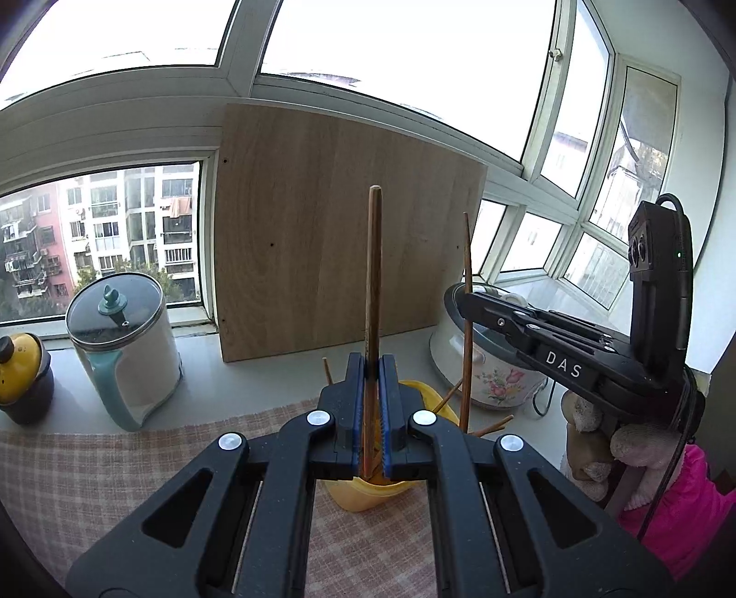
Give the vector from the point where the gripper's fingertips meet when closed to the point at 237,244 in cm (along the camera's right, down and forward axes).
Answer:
(-18.9, -10.2, 24.3)

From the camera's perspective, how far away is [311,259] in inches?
17.62

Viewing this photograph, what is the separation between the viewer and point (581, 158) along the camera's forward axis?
0.983 m

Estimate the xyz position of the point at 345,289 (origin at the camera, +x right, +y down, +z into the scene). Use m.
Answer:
(-0.043, -0.002, 0.507)

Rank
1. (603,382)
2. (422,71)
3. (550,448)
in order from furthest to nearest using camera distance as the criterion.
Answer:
(422,71)
(550,448)
(603,382)

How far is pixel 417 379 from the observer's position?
52.4cm

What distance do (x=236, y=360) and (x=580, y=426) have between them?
19.23 inches

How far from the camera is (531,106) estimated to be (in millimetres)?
689

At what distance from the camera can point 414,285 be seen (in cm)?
59.8

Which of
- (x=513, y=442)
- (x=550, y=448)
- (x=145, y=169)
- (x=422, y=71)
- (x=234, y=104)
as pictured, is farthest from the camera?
(x=422, y=71)

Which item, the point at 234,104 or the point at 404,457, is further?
the point at 234,104

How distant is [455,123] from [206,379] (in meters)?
0.773

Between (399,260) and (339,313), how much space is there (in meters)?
0.154

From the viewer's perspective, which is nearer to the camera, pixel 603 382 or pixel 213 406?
pixel 603 382

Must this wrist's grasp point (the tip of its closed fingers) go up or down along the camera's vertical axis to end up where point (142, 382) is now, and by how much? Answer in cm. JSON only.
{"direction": "down", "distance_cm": 8.5}

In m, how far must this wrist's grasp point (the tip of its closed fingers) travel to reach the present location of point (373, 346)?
0.015

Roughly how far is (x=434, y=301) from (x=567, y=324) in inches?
19.37

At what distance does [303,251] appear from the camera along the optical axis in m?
0.434

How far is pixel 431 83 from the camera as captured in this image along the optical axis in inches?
20.03

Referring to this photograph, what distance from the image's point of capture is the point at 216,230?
34.9 cm

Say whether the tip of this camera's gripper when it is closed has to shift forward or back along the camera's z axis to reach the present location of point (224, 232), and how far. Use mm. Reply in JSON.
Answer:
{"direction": "forward", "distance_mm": 226}

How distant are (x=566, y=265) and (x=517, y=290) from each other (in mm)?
594

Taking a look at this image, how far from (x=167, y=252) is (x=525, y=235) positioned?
1.268m

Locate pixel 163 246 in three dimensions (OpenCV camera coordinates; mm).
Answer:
(-373, -81, 413)

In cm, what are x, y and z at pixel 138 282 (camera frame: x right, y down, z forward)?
(-34.5, -1.3, 32.0)

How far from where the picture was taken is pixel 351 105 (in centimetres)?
43.3

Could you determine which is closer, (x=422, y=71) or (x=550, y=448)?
(x=550, y=448)
